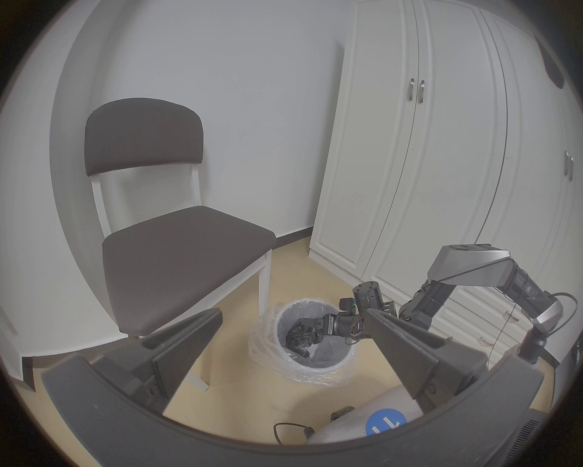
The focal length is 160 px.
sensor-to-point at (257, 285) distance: 32.2 in
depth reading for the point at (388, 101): 19.5 in
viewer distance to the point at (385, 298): 29.2 in
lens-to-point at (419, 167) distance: 19.8 in
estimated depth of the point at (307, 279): 36.2 in
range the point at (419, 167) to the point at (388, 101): 13.0 in
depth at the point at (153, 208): 19.8 in
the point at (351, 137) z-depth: 26.7 in
